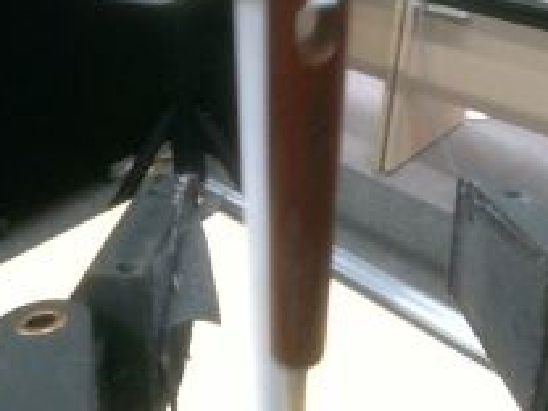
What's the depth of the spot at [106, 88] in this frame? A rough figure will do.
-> 5 ft
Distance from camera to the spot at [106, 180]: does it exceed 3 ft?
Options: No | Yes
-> Yes
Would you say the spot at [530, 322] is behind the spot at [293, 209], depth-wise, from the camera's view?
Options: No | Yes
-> No
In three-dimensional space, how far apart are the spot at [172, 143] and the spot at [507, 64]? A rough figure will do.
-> 3 ft
